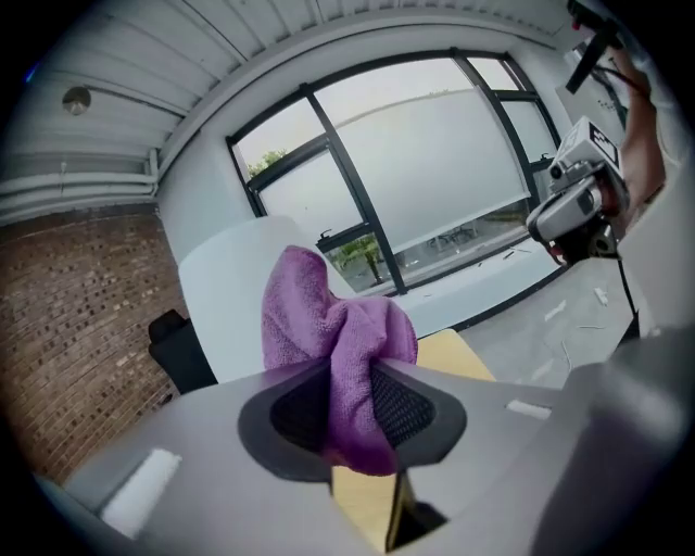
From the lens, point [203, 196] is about 110 cm away.
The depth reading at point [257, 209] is 134 cm.
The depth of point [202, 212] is 115 cm.
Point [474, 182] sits 112 cm from the camera.
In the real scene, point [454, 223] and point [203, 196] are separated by 225 cm, point to point.
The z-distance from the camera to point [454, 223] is 125 cm.
